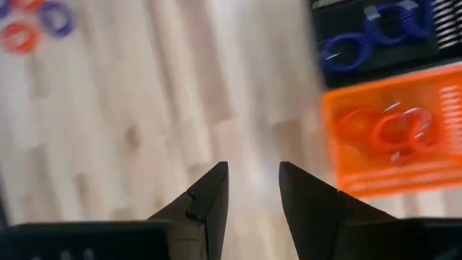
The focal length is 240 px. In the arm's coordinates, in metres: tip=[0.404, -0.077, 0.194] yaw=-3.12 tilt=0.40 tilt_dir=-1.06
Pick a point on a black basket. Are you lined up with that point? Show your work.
Black basket: pixel (375, 61)
Where the gripper would land: (273, 143)
Offset right in the picture ≈ 0.119 m
Offset up in the picture ≈ 0.099 m
Picture right, in the arm's axes = (cos(yaw), sin(yaw)) = (cos(-3.12), sin(-3.12)) = (-1.000, -0.022)
Picture up, in the arm's axes = (-sin(yaw), cos(yaw)) = (0.022, -1.000)
Move = offset right · picture right + offset up · picture up = 0.119 · (-1.000, -0.022) + 0.099 · (0.022, -1.000) = (-0.117, -0.102) m
New position = tip + move = (0.404, -0.077) + (-0.117, -0.102) = (0.287, -0.179) m
Distance to move = √((-0.117)² + (-0.102)²) = 0.155 m
Lined up (within 0.02 m)? 0.155 ≥ 0.02, so no
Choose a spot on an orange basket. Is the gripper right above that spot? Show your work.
Orange basket: pixel (390, 173)
Where the gripper would land: (273, 143)
Offset right in the picture ≈ 0.135 m
Offset up in the picture ≈ -0.033 m
Picture right, in the arm's axes = (cos(yaw), sin(yaw)) = (cos(-3.12), sin(-3.12)) = (-1.000, -0.022)
Picture up, in the arm's axes = (-sin(yaw), cos(yaw)) = (0.022, -1.000)
Move = offset right · picture right + offset up · picture up = 0.135 · (-1.000, -0.022) + (-0.033) · (0.022, -1.000) = (-0.136, 0.030) m
New position = tip + move = (0.404, -0.077) + (-0.136, 0.030) = (0.268, -0.047) m
Distance to move = √((-0.136)² + 0.030²) = 0.139 m
Lined up (within 0.02 m)? 0.139 ≥ 0.02, so no
